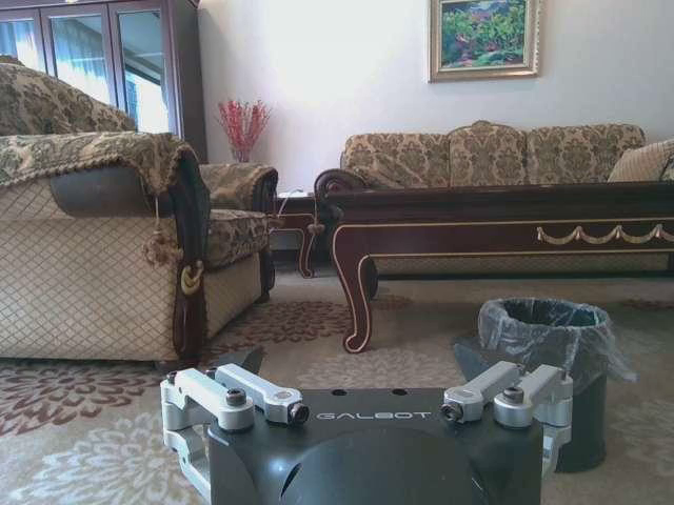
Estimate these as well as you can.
Taking depth into account, the trash bin at (548, 337) and point (149, 237) are 0.95 m apart.
The camera sees the trash bin at (548, 337) at a depth of 0.69 m.
Looking through the camera, point (616, 223) is about 1.19 m away.
The distance between the lens and point (280, 57) is 3.22 m.
The estimated depth of point (394, 167) from the camera is 2.48 m.
Between point (251, 39) and point (149, 237), the one more in the foreground is point (149, 237).
The camera sees point (449, 154) at a depth of 2.94 m.
